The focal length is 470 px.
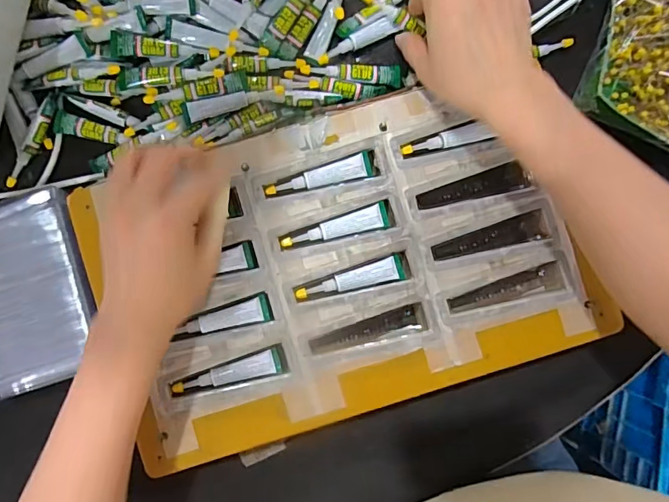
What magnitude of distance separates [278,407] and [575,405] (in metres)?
0.258

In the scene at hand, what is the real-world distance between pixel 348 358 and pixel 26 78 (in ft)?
1.131

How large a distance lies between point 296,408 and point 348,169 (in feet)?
0.618

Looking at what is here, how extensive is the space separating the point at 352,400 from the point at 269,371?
0.067m

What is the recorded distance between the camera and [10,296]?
354mm

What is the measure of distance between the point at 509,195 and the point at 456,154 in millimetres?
52

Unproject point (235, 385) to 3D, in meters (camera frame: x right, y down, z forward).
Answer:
(-0.077, 0.104, 0.360)

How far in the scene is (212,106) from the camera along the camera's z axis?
0.376m

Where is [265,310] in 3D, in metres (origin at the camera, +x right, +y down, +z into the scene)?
(-0.054, 0.046, 0.362)

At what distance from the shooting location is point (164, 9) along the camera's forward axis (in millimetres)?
370

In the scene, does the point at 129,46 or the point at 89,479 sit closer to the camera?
the point at 89,479

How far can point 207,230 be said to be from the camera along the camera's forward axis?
0.985 feet

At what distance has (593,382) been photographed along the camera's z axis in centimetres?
42.5

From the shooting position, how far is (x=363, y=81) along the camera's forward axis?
400 millimetres

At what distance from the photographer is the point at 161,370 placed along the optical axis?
351 millimetres

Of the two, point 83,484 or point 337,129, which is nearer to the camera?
point 83,484

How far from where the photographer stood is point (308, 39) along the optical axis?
402mm

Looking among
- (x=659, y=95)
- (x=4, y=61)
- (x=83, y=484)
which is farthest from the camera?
(x=659, y=95)

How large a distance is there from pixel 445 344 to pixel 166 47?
32.3 cm

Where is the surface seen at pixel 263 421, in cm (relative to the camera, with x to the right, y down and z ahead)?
(-5.5, 13.1, 36.0)

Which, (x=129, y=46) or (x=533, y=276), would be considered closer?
(x=129, y=46)

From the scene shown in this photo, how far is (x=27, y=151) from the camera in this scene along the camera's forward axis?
364mm

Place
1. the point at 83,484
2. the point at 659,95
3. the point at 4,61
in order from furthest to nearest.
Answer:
the point at 659,95 → the point at 4,61 → the point at 83,484
